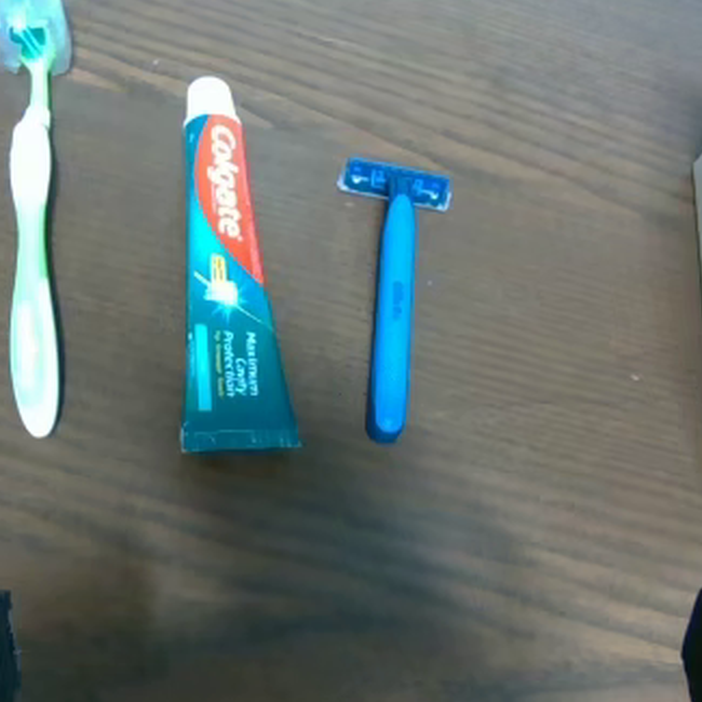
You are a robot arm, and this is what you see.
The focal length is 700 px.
Operator: Was the camera aimed too far right to have the green toothbrush near (x=33, y=29) centred?
Robot: Yes
Operator: If a scanner moves across this frame left to right, which of the toothpaste tube near (x=238, y=413) or the green toothbrush near (x=33, y=29) gets scanned earlier?
Robot: The green toothbrush
Operator: Suppose a hand passes sideways just in front of the lens, blocking the blue razor near (x=411, y=191) later than the toothpaste tube near (x=238, y=413). From which side, right or left, did it enter?
Robot: Left
Operator: If you scatter-plot the objects' pixel coordinates on matplotlib's default y-up axes without inverting them, which of the blue razor near (x=411, y=191) or the toothpaste tube near (x=238, y=413) is plotted higher?
Robot: The toothpaste tube
